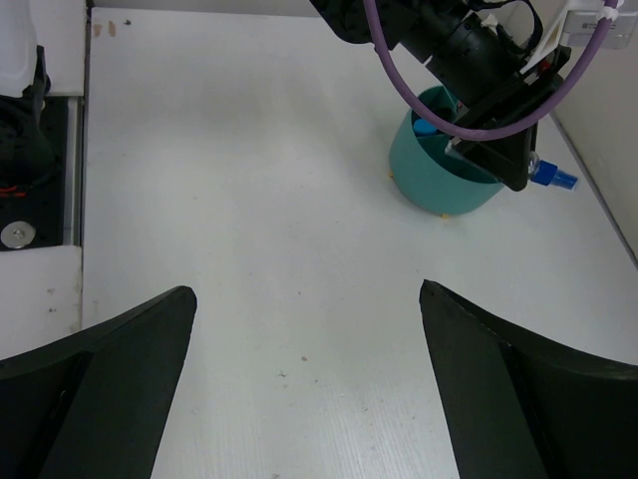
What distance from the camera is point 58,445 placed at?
0.240 feet

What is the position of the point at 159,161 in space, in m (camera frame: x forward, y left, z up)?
(0.469, 0.192, 0.097)

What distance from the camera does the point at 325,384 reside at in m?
0.396

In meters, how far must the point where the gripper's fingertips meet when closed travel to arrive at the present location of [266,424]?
0.272

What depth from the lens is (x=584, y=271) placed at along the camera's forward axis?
1.726ft

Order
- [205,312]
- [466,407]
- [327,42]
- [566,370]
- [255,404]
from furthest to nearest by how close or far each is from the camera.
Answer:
1. [327,42]
2. [205,312]
3. [255,404]
4. [466,407]
5. [566,370]

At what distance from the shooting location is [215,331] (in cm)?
39.7

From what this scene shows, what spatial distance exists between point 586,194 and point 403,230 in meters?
0.320

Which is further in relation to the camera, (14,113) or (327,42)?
(327,42)

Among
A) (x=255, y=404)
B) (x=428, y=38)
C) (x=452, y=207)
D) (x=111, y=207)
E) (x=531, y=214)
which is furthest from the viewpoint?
(x=531, y=214)

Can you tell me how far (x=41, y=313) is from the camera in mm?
370

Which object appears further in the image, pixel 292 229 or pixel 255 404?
pixel 292 229

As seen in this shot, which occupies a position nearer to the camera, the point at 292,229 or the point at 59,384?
the point at 59,384

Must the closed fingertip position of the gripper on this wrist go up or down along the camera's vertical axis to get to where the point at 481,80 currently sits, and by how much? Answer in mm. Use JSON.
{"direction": "up", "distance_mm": 156}

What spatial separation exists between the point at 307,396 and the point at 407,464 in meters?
0.116

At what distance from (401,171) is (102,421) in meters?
0.440

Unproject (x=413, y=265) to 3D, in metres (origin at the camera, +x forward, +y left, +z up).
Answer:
(0.476, -0.111, -0.029)

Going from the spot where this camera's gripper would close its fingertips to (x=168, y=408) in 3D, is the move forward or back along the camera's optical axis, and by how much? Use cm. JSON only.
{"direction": "back", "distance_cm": 2.4}

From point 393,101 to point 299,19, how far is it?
21.0 centimetres

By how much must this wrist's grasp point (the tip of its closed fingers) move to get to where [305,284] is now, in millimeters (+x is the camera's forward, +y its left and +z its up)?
(289, 12, -28)

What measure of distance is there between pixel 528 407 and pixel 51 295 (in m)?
0.430

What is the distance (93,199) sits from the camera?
432 mm

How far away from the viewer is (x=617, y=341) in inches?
19.24

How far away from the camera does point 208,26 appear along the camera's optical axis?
58.4 cm

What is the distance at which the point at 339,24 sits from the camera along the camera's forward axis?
0.296 meters

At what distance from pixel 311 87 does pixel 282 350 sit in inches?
14.84

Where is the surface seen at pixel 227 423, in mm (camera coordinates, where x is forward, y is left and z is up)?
(364, 86, -168)
